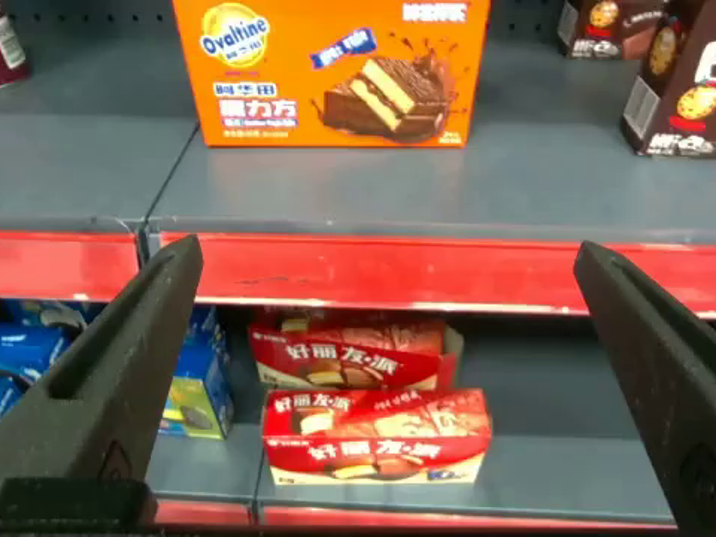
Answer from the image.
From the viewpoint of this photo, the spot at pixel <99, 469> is 2.9 in away.
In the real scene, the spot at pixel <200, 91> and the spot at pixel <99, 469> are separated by 10.6 in, point to point.
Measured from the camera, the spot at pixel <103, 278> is 11.2 in away.
